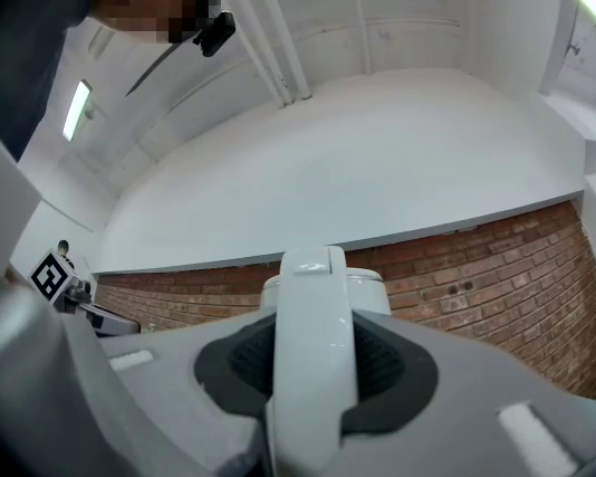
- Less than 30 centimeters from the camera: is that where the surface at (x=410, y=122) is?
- No.
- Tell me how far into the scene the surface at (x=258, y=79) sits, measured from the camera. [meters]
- 1.227 meters.
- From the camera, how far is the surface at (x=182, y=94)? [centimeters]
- 128.4 centimeters.
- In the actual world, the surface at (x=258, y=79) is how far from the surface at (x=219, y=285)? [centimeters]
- 177.6 centimeters.
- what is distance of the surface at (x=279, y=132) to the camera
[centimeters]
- 104.5 centimeters.
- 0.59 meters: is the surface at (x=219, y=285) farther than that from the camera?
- Yes.
